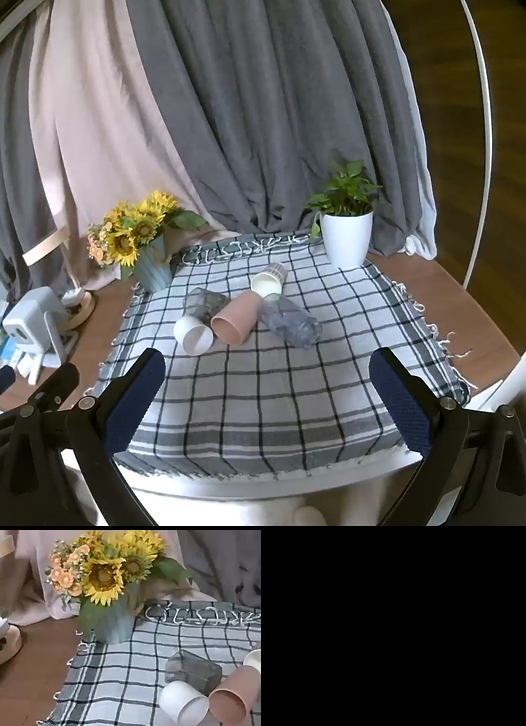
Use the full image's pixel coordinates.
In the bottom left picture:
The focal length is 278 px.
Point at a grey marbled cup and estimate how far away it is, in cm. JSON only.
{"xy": [192, 670], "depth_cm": 51.2}
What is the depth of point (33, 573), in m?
0.752
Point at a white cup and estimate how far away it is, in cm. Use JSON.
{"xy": [183, 705], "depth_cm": 42.0}
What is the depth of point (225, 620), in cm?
75.5
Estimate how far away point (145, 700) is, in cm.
51.3
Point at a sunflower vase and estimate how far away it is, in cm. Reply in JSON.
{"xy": [113, 620], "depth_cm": 62.8}
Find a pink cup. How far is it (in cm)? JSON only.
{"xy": [231, 696], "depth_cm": 45.6}
